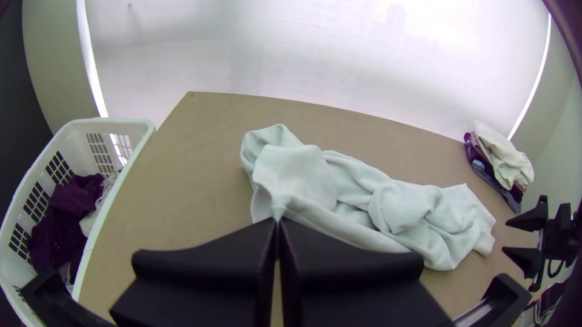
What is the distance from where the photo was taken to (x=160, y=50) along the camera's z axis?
44.3cm

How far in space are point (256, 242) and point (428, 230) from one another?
30.5 centimetres

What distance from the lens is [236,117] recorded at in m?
0.443

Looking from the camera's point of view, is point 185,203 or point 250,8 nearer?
point 185,203

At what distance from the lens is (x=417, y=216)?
0.745ft

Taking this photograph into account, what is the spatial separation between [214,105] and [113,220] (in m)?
0.340

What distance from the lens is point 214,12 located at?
1.263 feet

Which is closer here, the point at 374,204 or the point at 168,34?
the point at 374,204

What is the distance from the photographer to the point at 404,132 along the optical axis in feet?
1.639

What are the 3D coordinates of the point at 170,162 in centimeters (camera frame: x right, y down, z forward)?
(-18.5, -0.9, 33.5)

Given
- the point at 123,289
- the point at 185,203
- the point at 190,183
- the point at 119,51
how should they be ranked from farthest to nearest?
the point at 119,51, the point at 190,183, the point at 185,203, the point at 123,289

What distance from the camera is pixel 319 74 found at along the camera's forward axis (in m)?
0.502

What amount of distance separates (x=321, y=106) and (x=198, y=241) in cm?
43.1

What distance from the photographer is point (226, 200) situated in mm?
298

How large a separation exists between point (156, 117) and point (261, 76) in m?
0.378

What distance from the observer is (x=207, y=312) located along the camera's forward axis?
0.108 ft

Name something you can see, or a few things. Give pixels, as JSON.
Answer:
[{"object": "t-shirt", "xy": [303, 176]}]

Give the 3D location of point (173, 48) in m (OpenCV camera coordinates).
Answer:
(-0.276, -0.319, 0.445)
